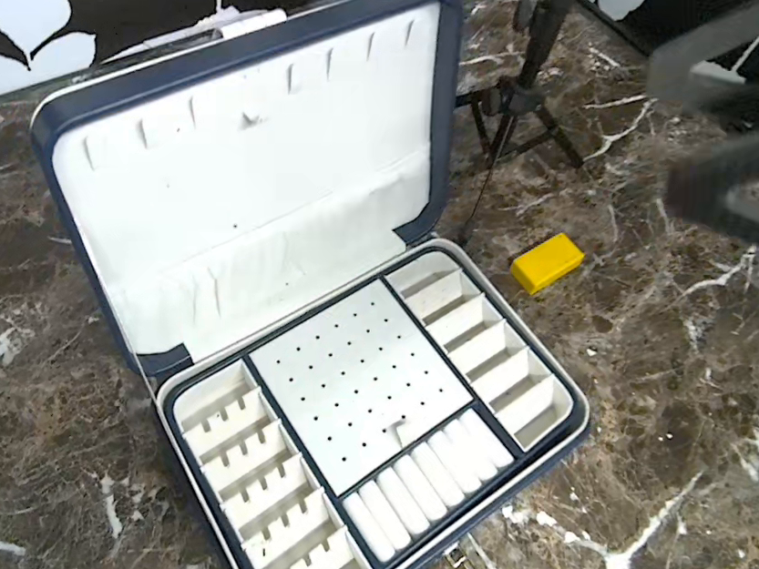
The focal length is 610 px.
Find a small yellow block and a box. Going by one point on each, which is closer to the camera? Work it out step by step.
Small yellow block: pixel (547, 263), depth ≈ 52.2 cm
Box: pixel (364, 404), depth ≈ 37.6 cm
Compare the depths: 37.6 < 52.2
Closer to the camera: box
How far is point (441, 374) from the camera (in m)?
0.391
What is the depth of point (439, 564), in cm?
39.7
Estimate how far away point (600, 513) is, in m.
0.426
